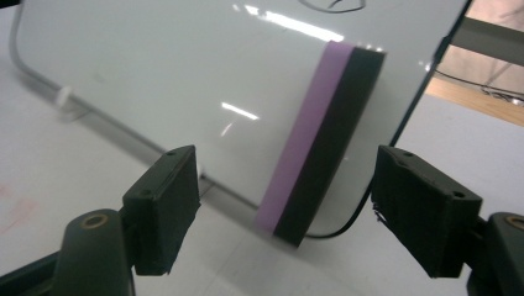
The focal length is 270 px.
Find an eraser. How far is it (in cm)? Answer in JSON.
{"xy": [321, 139], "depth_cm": 13.7}
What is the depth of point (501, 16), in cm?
158.1
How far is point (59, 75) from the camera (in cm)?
27.1
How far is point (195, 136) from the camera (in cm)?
21.5
